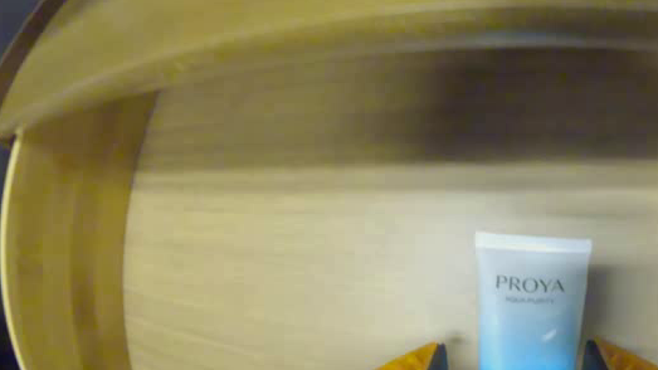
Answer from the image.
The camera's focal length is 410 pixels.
Operator: distance from pixel (591, 186) to pixel (229, 349) (cm)? Tell me briefly.
Robot: Pixel (229, 349) lies at a distance from pixel (591, 186) of about 19.0 cm.
Operator: From where this photo was taken, how far away is pixel (301, 360) (cm)? Tell me briefly.
Robot: Pixel (301, 360) is at a depth of 16.6 cm.
Operator: Between pixel (301, 360) and pixel (351, 219), what's the distance (cm)? Tell me briefly.
Robot: Pixel (301, 360) and pixel (351, 219) sit about 7.6 cm from each other.
Operator: Estimate depth: pixel (332, 249). (Unit: cm) Tell me briefly.
Robot: Pixel (332, 249) has a depth from the camera of 17.2 cm.
Operator: Is distance camera to pixel (591, 186) smaller than 6.1 cm?
Robot: no
Operator: Which has more distance from the camera: pixel (229, 349) or pixel (652, 170)? Tell me briefly.
Robot: Of pixel (652, 170) and pixel (229, 349), the more remote from the camera is pixel (229, 349).
Operator: Looking at this photo, what's the depth of pixel (351, 219) (cm)? Tell me briefly.
Robot: Pixel (351, 219) is at a depth of 17.2 cm.
